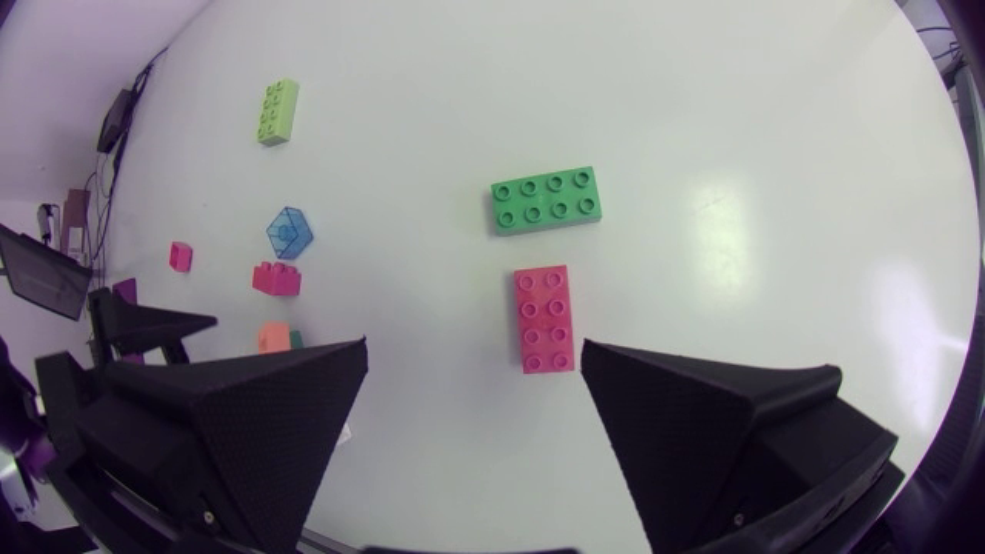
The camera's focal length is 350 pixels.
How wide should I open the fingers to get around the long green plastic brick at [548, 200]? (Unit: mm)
approximately 31 millimetres
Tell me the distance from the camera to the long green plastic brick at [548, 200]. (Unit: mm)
approximately 201 millimetres
